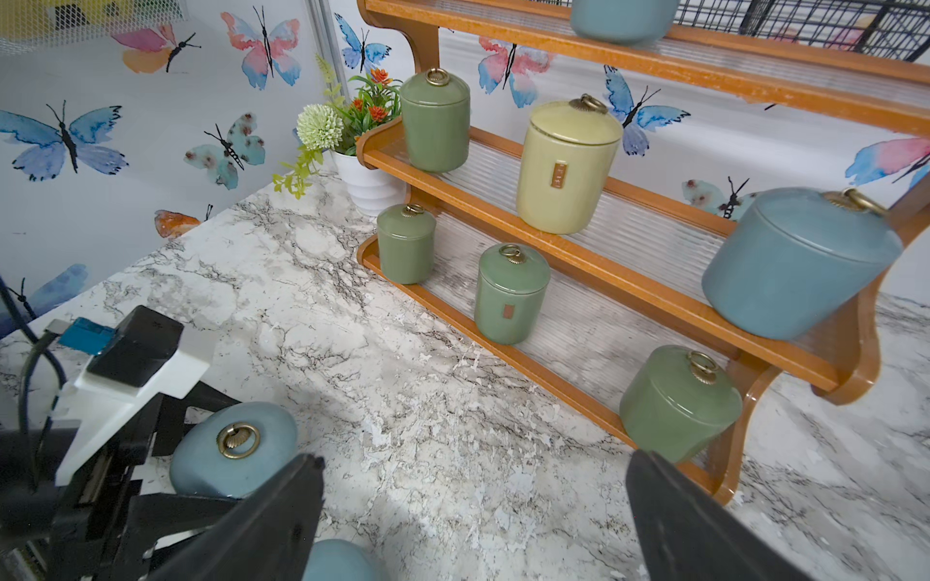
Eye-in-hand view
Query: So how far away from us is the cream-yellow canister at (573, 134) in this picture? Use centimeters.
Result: 25cm
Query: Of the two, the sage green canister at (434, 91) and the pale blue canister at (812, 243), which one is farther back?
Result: the sage green canister
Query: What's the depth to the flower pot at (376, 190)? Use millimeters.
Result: 508mm
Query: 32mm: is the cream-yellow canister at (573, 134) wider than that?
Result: yep
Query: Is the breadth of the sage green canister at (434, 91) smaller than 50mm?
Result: nope
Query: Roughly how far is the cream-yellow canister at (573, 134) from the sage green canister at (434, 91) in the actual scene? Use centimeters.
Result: 15cm
